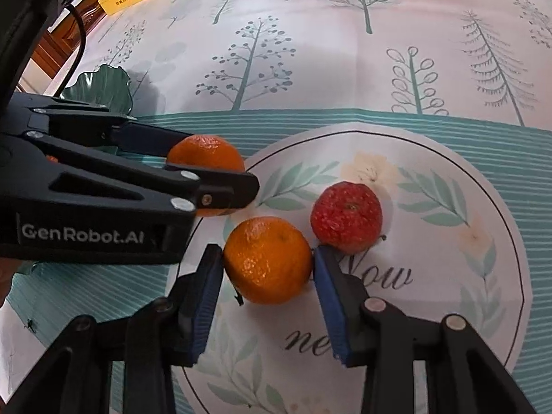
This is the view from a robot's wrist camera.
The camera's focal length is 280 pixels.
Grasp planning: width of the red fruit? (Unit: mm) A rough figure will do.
32 mm
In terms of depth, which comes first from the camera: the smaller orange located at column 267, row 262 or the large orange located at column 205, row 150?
the smaller orange
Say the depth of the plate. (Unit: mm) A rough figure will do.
105 mm
